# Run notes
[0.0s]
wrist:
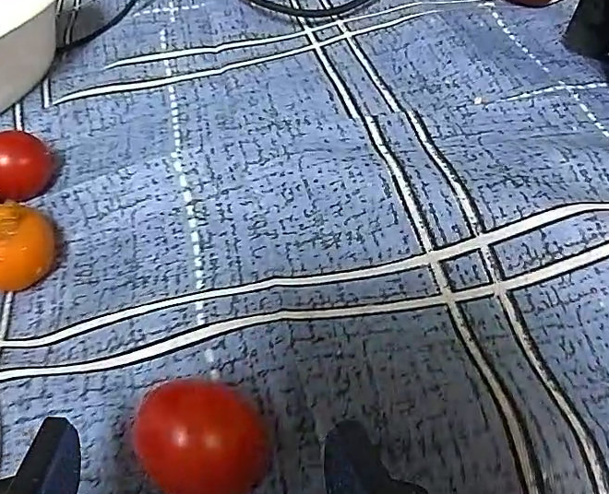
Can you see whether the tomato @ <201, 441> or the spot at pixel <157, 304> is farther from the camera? spot at pixel <157, 304>
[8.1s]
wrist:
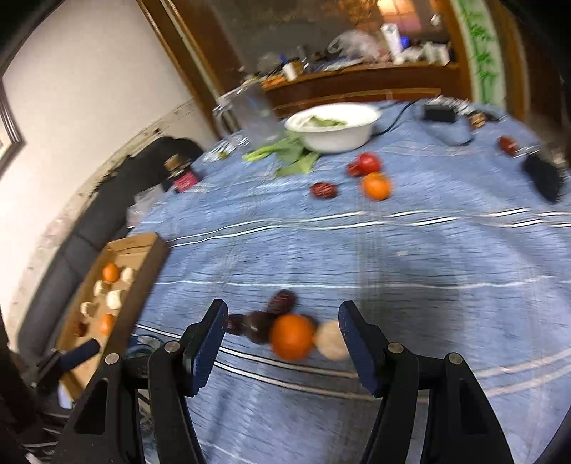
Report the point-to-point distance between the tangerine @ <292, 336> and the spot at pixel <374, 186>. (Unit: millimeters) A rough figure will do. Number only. 171
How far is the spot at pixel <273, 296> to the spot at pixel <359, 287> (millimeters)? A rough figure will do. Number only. 71
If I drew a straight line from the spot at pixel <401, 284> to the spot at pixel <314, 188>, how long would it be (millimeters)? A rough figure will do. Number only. 153
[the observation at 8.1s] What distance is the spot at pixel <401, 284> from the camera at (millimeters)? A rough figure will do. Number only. 153
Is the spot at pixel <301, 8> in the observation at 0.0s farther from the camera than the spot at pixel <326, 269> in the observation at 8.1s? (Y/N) Y
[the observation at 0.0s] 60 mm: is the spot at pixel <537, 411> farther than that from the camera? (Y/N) Y
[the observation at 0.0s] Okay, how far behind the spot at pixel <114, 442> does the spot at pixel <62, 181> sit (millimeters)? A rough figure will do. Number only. 80
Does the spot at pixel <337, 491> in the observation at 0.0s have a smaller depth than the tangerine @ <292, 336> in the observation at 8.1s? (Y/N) Y
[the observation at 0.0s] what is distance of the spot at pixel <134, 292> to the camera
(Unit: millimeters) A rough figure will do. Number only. 175
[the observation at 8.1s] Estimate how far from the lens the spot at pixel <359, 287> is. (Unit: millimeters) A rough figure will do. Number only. 167
